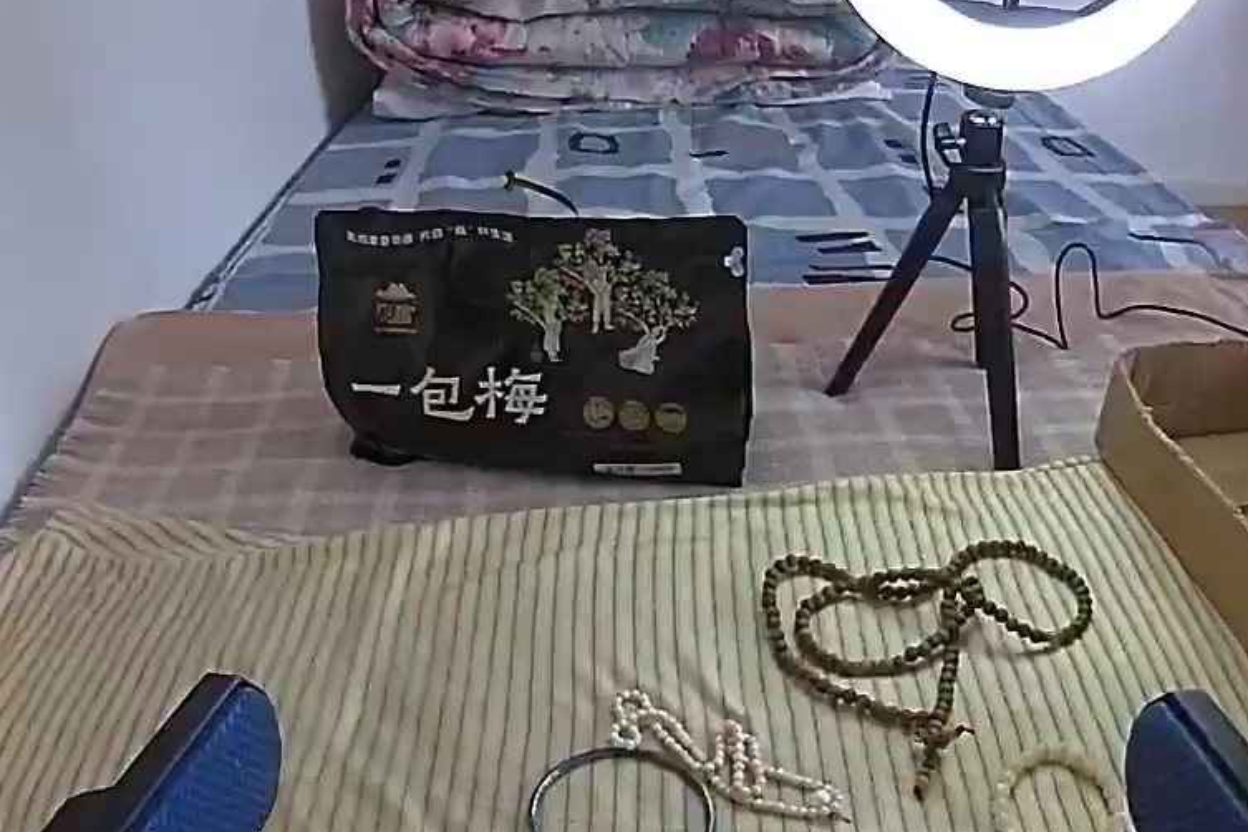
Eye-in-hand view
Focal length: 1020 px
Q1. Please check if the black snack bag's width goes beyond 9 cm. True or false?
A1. True

